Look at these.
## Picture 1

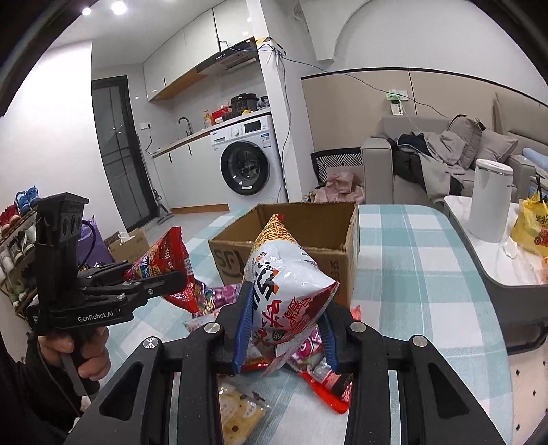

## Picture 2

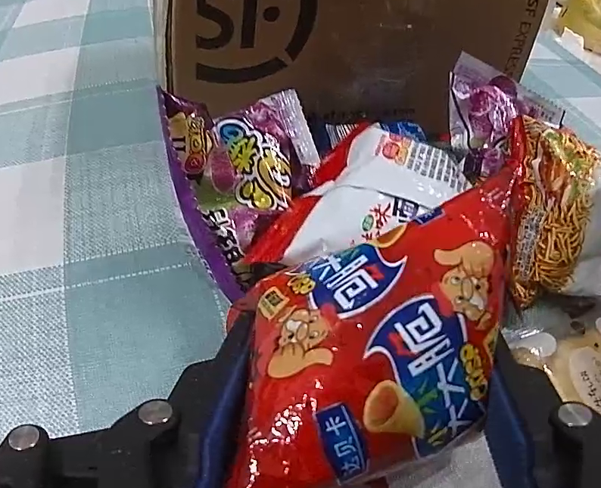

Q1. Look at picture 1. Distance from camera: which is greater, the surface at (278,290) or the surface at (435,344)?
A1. the surface at (435,344)

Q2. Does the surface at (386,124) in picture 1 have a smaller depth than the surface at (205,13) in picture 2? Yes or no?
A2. no

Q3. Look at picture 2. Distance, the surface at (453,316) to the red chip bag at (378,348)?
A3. approx. 0.017 m

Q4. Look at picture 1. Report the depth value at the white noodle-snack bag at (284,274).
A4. approx. 0.096 m

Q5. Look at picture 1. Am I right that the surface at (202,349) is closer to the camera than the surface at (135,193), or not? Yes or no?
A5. yes

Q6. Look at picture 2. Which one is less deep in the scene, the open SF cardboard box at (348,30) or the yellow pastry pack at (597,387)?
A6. the yellow pastry pack

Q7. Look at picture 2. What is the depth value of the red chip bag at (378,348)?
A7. approx. 0.092 m

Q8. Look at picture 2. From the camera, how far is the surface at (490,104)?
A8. approx. 0.222 m

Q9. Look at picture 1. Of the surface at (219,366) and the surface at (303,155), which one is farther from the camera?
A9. the surface at (303,155)

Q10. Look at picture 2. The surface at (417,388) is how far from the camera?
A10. approx. 0.090 m

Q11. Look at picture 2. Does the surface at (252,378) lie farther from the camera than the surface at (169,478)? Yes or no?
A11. yes

